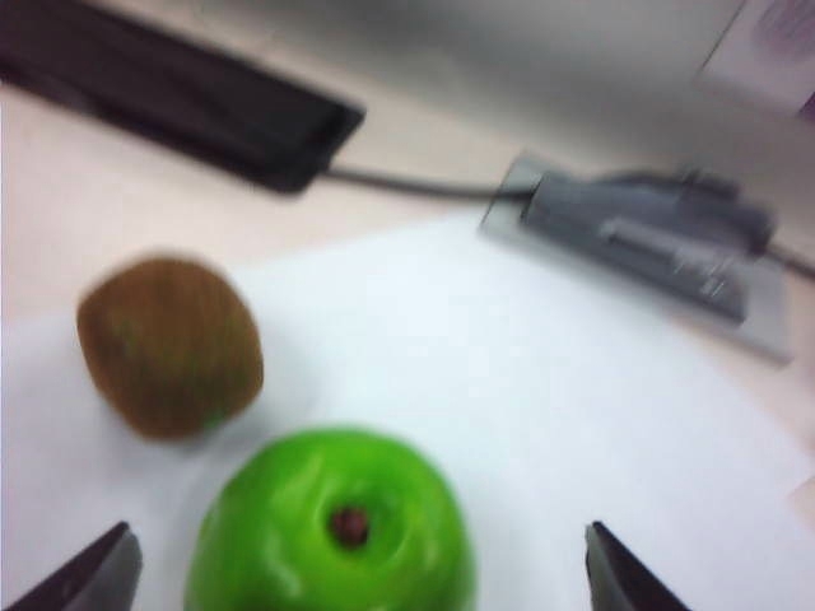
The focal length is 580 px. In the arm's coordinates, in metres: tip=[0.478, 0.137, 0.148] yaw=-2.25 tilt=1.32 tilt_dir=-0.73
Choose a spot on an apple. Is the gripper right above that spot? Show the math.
Apple: pixel (333, 528)
Where the gripper would land: (331, 605)
Gap right in the picture: about -0.001 m
Gap up in the picture: about 0.016 m
Picture right, in the arm's axes = (cos(yaw), sin(yaw)) = (cos(-2.25), sin(-2.25)) = (-0.628, -0.778)
Picture up, in the arm's axes = (-sin(yaw), cos(yaw)) = (0.778, -0.628)
Move = gap right * picture right + gap up * picture up = -0.001 * (-0.628, -0.778) + 0.016 * (0.778, -0.628) = (0.013, -0.009) m
Goal = tip + move = (0.478, 0.137) + (0.013, -0.009) = (0.491, 0.128) m
Distance to move = sqrt(0.013^2 + (-0.009)^2) = 0.016 m
Lined up (within 0.02 m)? 0.016 < 0.02, so yes
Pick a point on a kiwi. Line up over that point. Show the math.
Kiwi: pixel (168, 343)
Where the gripper would land: (331, 605)
Gap right in the picture: about -0.060 m
Gap up in the picture: about 0.079 m
Picture right, in the arm's axes = (cos(yaw), sin(yaw)) = (cos(-2.25), sin(-2.25)) = (-0.628, -0.778)
Picture up, in the arm's axes = (-sin(yaw), cos(yaw)) = (0.778, -0.628)
Move = gap right * picture right + gap up * picture up = -0.060 * (-0.628, -0.778) + 0.079 * (0.778, -0.628) = (0.099, -0.003) m
Goal = tip + move = (0.478, 0.137) + (0.099, -0.003) = (0.577, 0.134) m
Distance to move = sqrt(0.099^2 + (-0.003)^2) = 0.099 m
Lined up to begin with (within 0.02 m)? 0.099 >= 0.02, so no
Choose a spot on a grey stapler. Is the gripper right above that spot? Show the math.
Grey stapler: pixel (661, 241)
Where the gripper would land: (331, 605)
Gap right in the picture: about 0.162 m
Gap up in the picture: about 0.212 m
Picture right, in the arm's axes = (cos(yaw), sin(yaw)) = (cos(-2.25), sin(-2.25)) = (-0.628, -0.778)
Picture up, in the arm's axes = (-sin(yaw), cos(yaw)) = (0.778, -0.628)
Move = gap right * picture right + gap up * picture up = 0.162 * (-0.628, -0.778) + 0.212 * (0.778, -0.628) = (0.063, -0.259) m
Goal = tip + move = (0.478, 0.137) + (0.063, -0.259) = (0.541, -0.122) m
Distance to move = sqrt(0.063^2 + (-0.259)^2) = 0.267 m
Lined up (within 0.02 m)? 0.267 >= 0.02, so no
